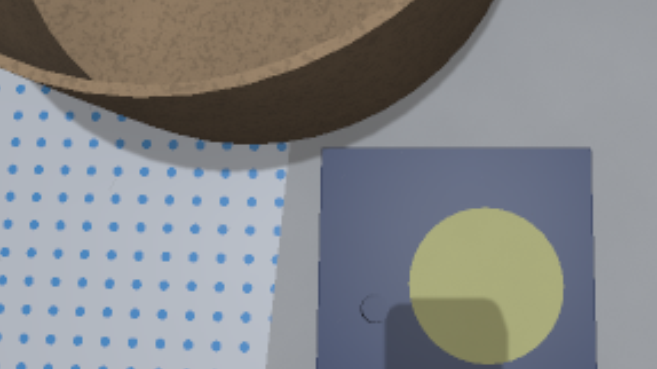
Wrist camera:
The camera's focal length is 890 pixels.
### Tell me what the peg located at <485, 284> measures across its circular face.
53 millimeters.

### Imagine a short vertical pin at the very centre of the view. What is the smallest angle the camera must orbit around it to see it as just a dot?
10°.

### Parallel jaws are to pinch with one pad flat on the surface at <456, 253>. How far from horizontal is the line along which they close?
90°.

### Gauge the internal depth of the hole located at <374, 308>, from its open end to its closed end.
5 millimeters.

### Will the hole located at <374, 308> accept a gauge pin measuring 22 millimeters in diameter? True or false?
False.

